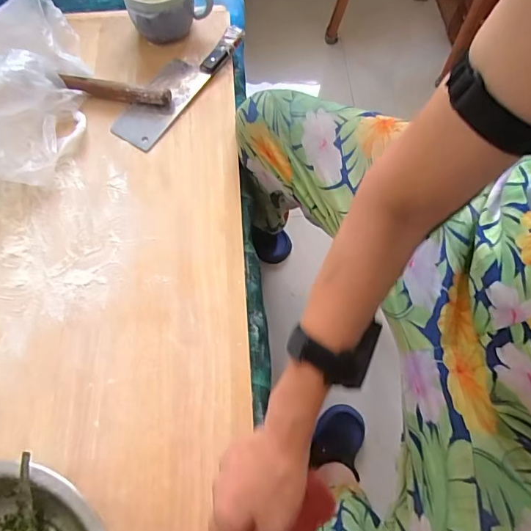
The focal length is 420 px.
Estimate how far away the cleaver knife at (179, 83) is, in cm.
68.0
